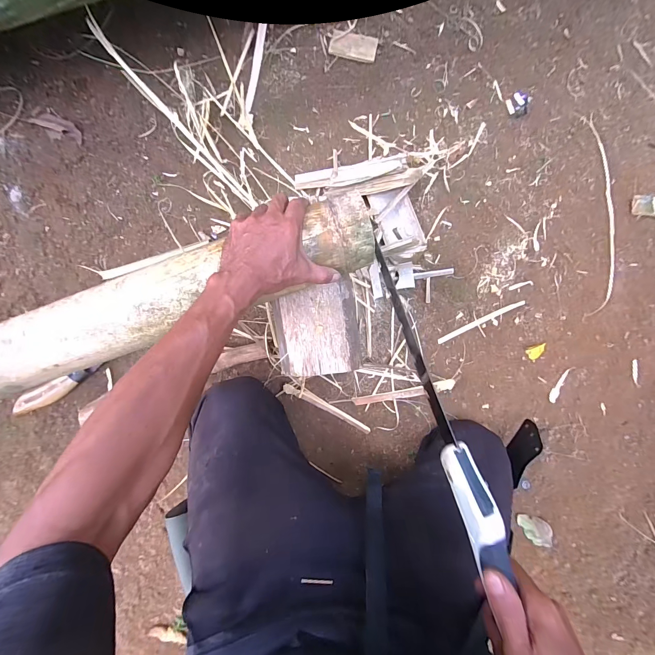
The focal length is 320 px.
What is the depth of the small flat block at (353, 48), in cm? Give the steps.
Endpoints: (329, 41), (376, 51)
Real size ≈ 8.7 cm
Size in the image = √((376 - 329)² + (51 - 41)²) = 48 px
Depth = focal length × real size / size in the image = 320 × 8.7 / 48 = 58.0 cm
